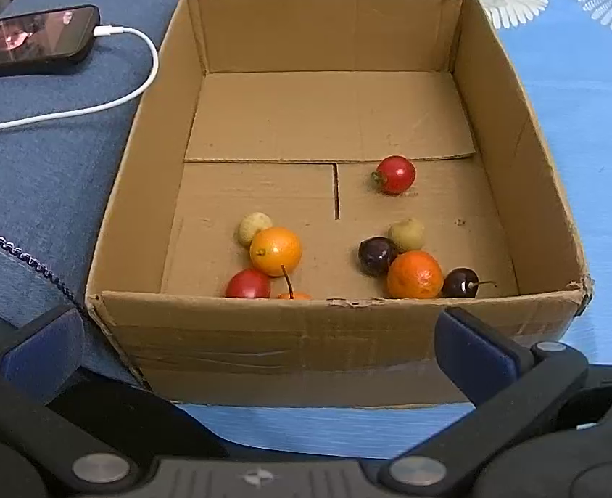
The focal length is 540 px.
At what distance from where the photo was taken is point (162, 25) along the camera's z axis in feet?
1.475

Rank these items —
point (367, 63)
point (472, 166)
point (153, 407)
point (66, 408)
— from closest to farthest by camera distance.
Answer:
point (66, 408) < point (153, 407) < point (472, 166) < point (367, 63)

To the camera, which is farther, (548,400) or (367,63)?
(367,63)

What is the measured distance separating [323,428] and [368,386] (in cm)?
5.2

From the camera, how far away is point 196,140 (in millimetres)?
489

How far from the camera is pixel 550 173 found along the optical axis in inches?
12.59

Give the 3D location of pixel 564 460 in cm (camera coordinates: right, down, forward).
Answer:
(3.5, 2.9, 6.3)

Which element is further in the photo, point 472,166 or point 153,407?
point 472,166

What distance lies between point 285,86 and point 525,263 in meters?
0.302

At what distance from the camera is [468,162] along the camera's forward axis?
464 mm

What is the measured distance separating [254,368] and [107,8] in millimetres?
332

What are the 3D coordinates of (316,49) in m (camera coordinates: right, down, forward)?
(0.012, -0.202, 0.523)

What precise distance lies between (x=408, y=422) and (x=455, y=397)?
0.037m

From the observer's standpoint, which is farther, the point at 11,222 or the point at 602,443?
the point at 11,222

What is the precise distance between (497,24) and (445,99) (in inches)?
8.57

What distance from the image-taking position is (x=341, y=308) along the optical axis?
27.1cm

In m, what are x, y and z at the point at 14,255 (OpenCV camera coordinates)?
(-0.169, 0.008, 0.283)

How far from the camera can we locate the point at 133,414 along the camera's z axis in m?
0.343

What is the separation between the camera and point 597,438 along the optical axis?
0.067 metres

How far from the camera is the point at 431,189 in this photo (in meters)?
0.450

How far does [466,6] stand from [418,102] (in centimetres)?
10.8

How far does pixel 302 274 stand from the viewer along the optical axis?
404mm

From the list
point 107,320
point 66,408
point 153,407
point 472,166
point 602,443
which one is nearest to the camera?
point 602,443
